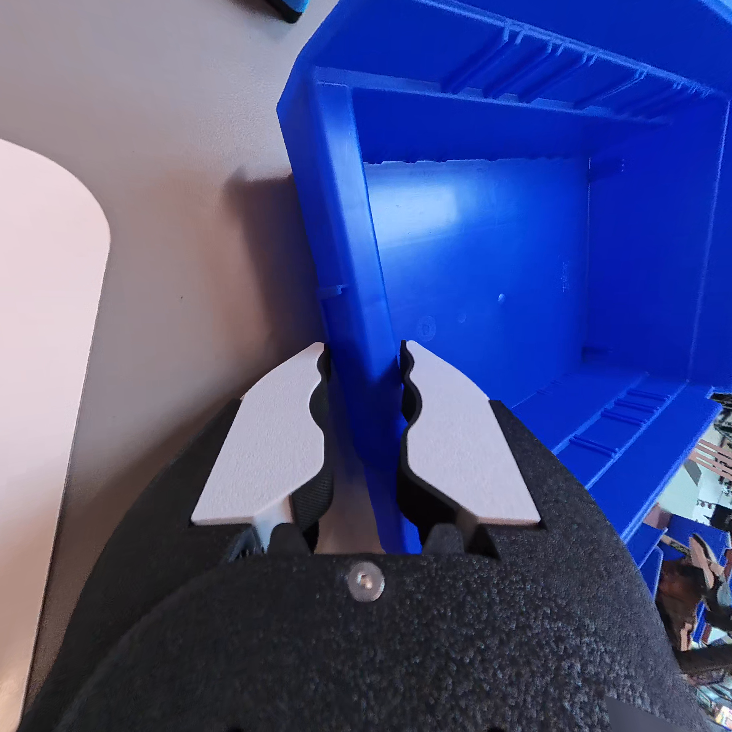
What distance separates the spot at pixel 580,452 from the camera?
~198 mm.
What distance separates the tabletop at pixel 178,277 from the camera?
~121 mm.
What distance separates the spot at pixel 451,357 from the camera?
~204 mm.
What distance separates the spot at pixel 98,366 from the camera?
~112 mm.
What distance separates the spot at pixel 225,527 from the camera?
~61 mm.
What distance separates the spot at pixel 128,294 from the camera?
~113 mm.
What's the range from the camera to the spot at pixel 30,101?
~93 mm.
